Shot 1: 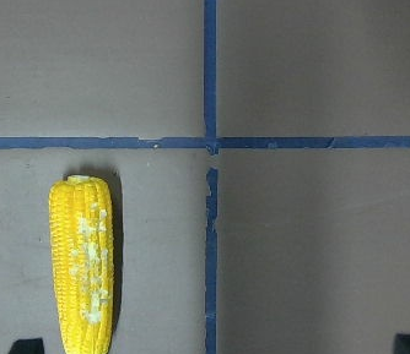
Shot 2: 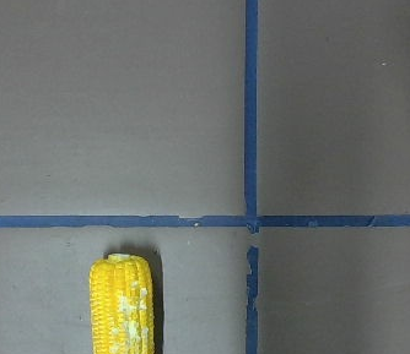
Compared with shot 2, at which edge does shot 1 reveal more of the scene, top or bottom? bottom
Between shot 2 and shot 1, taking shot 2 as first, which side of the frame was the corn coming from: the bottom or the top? the bottom
